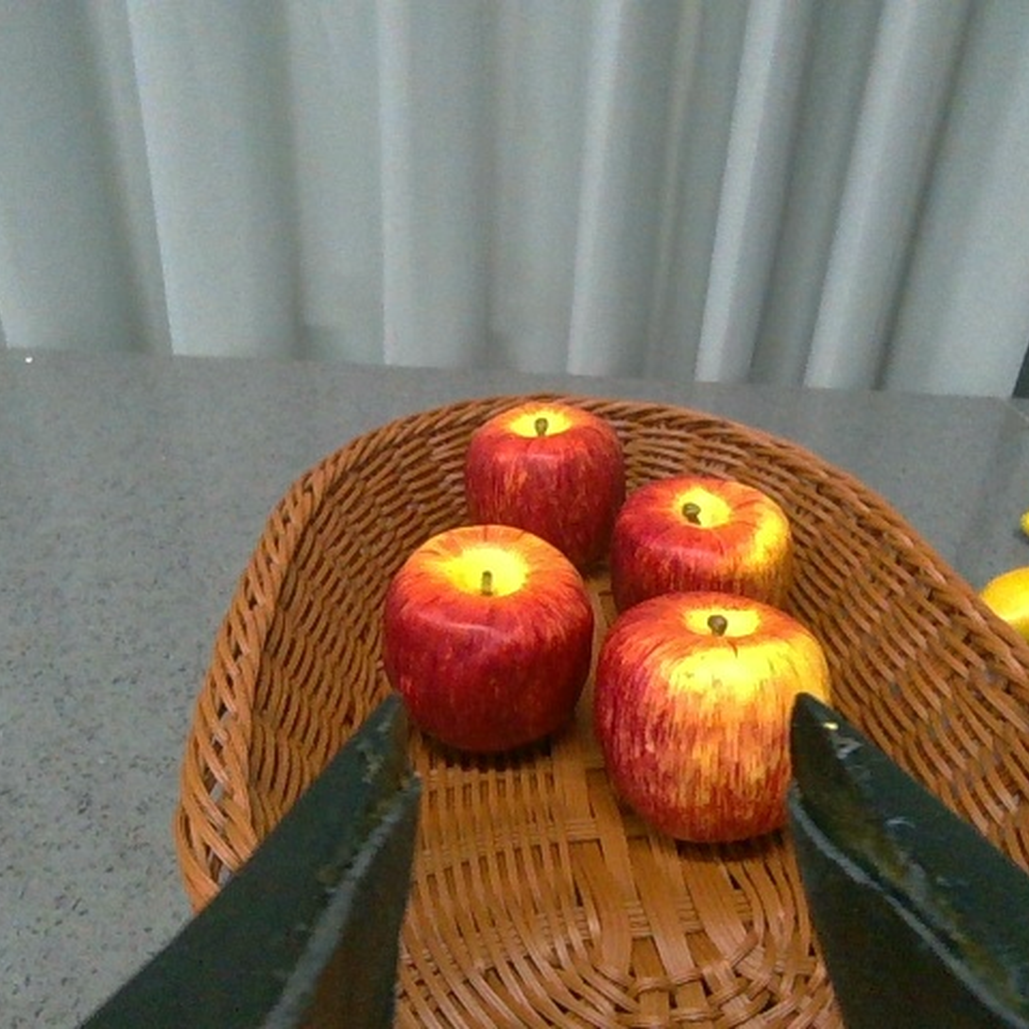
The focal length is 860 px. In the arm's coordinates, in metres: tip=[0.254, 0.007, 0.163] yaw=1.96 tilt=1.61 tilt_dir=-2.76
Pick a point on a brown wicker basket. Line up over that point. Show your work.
Brown wicker basket: pixel (556, 912)
Going straight down, the gripper lands: below the picture
Gap right in the picture ≈ 0.011 m
Gap up in the picture ≈ 0.080 m
Picture right, in the arm's axes = (cos(yaw), sin(yaw)) = (cos(1.96), sin(1.96)) = (-0.379, 0.925)
Picture up, in the arm's axes = (-sin(yaw), cos(yaw)) = (-0.925, -0.379)
Move = gap right · picture right + gap up · picture up = 0.011 · (-0.379, 0.925) + 0.080 · (-0.925, -0.379) = (-0.078, -0.020) m
Goal = tip + move = (0.254, 0.007) + (-0.078, -0.020) = (0.176, -0.013) m
Distance to move = √((-0.078)² + (-0.020)²) = 0.081 m
Already lined up (within 0.02 m)? 0.081 ≥ 0.02, so no
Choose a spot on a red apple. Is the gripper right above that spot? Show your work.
Red apple: pixel (689, 530)
Going straight down, the gripper lands: below the picture
Gap right in the picture ≈ 0.061 m
Gap up in the picture ≈ 0.190 m
Picture right, in the arm's axes = (cos(yaw), sin(yaw)) = (cos(1.96), sin(1.96)) = (-0.379, 0.925)
Picture up, in the arm's axes = (-sin(yaw), cos(yaw)) = (-0.925, -0.379)
Move = gap right · picture right + gap up · picture up = 0.061 · (-0.379, 0.925) + 0.190 · (-0.925, -0.379) = (-0.199, -0.016) m
Goal = tip + move = (0.254, 0.007) + (-0.199, -0.016) = (0.055, -0.009) m
Distance to move = √((-0.199)² + (-0.016)²) = 0.200 m
Lined up (within 0.02 m)? 0.200 ≥ 0.02, so no
